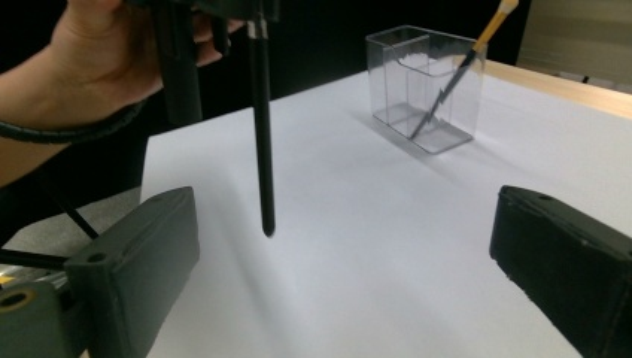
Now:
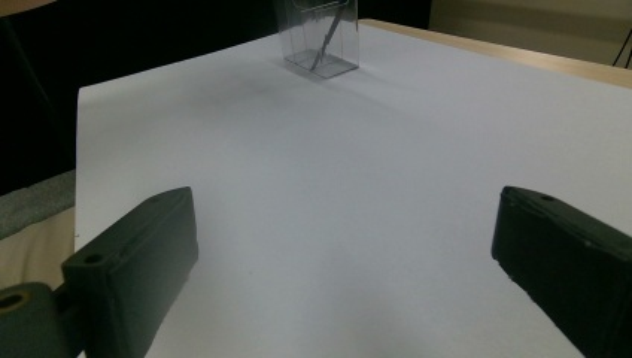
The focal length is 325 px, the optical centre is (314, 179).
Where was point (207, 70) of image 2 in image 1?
[282, 123]
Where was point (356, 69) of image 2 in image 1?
[471, 141]
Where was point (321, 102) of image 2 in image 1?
[429, 194]
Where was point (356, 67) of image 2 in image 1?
[471, 139]
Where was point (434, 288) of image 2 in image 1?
out of view
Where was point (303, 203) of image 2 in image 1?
out of view
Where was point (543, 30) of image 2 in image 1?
out of view
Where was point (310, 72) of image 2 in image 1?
[410, 141]
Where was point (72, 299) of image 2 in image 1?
on the gripper
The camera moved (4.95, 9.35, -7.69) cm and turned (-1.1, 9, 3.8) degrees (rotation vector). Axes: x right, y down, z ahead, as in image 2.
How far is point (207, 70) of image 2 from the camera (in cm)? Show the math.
Match in image 1: (282, 123)
Lens distortion: small
Corrected for the turn = (282, 123) rotated by (1.1, -9, -3.8) degrees = (225, 119)
Disparity in y = 119 − 70 = 49 px
Pixels from centre = 119 − 179 = -60 px
Depth = (focal length × move down − pixels from centre × move ahead) / disparity = (325 × 9.35 − (-60) × (-7.69)) / 49 = (3038.75 − 461.4) / 49 = 2577.35 / 49 = 52.6 cm
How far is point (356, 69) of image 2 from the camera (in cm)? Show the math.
Match in image 1: (471, 141)
Lens distortion: small
Corrected for the turn = (471, 141) rotated by (1.1, -9, -3.8) degrees = (410, 129)
Disparity in y = 129 − 69 = 60 px
Pixels from centre = 129 − 179 = -50 px
Depth = (focal length × move down − pixels from centre × move ahead) / disparity = (325 × 9.35 − (-50) × (-7.69)) / 60 = (3038.75 − 384.5) / 60 = 2654.25 / 60 = 44.2 cm
